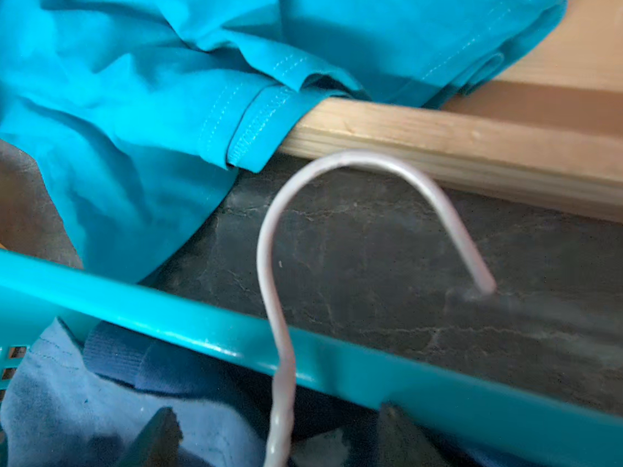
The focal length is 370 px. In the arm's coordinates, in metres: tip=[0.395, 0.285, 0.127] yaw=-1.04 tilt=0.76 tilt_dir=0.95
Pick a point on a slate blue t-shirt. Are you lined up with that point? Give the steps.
Slate blue t-shirt: at (134, 33)
Where the gripper would land if lowered vertically: (275, 432)
Error right in the picture ~ -0.114 m
Error up in the picture ~ 0.181 m
Picture right, in the arm's axes = (cos(yaw), sin(yaw)) = (cos(-1.04), sin(-1.04)) = (0.506, -0.862)
Picture up, in the arm's axes = (-sin(yaw), cos(yaw)) = (0.862, 0.506)
Move = error right * picture right + error up * picture up = -0.114 * (0.506, -0.862) + 0.181 * (0.862, 0.506) = (0.098, 0.190) m
Goal = tip + move = (0.395, 0.285) + (0.098, 0.190) = (0.493, 0.475) m
Length of the move = sqrt(0.098**2 + 0.190**2) = 0.214 m
Lined up (within 0.02 m)? 0.214 >= 0.02, so no
